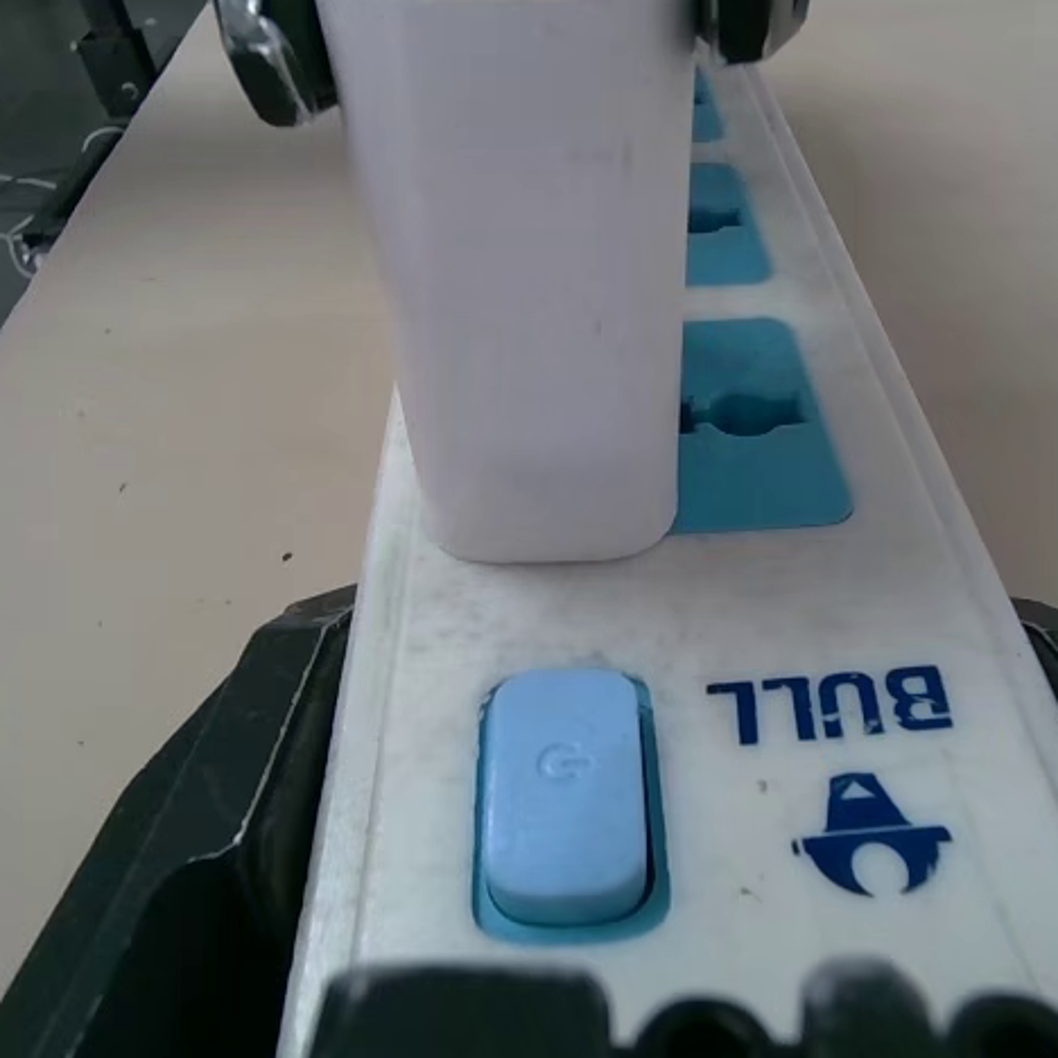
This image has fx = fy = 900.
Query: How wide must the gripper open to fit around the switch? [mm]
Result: 12 mm
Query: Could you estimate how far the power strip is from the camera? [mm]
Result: 66 mm
